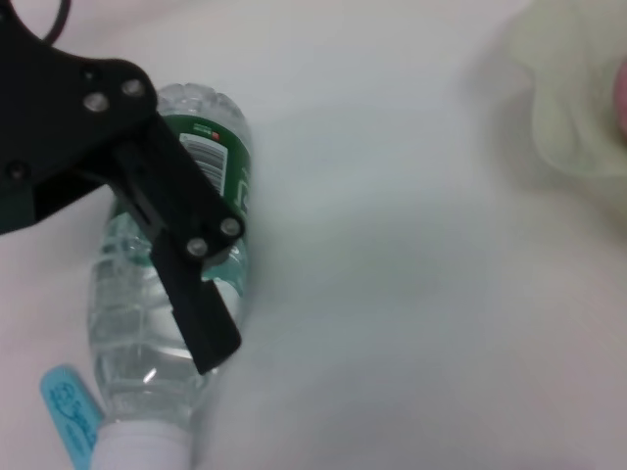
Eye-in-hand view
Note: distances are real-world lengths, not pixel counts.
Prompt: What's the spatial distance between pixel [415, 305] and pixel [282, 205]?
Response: 8.9 centimeters

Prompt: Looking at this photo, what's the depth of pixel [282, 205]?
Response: 30.4 centimeters

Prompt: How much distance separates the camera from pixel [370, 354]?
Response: 24.6 centimeters

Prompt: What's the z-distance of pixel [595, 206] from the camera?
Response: 28.0 centimeters

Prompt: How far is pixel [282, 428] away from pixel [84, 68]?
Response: 15.3 centimeters

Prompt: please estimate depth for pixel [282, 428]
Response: 23.1 centimeters

